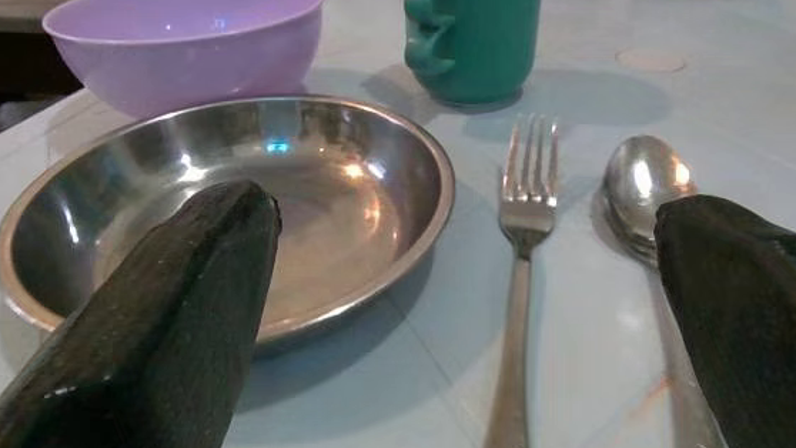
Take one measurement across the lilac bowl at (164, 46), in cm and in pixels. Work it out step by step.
Physical size ~ 12.0 cm
Endpoints: (66, 63), (320, 21)
Apparent size = sqrt((320 - 66)**2 + (63 - 21)**2) = 257 px
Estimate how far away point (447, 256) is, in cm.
22.1
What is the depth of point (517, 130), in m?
0.310
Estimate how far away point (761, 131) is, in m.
0.314
